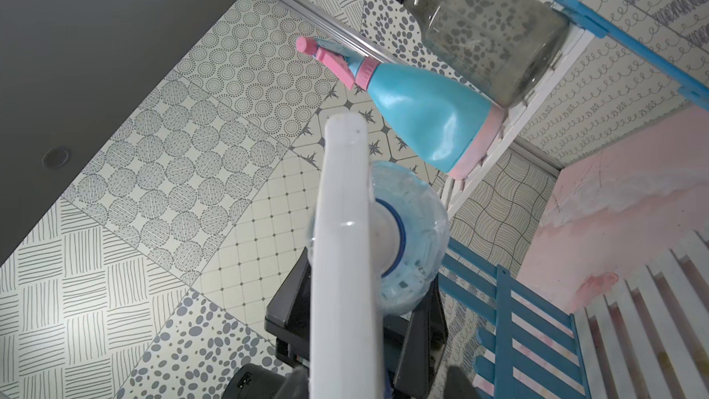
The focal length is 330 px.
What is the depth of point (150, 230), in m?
0.698
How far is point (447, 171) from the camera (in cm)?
34.2
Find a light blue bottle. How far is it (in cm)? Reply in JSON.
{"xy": [446, 120], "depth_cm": 31.5}
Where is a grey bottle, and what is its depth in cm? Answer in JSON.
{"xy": [491, 31], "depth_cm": 27.2}
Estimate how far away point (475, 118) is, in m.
0.309
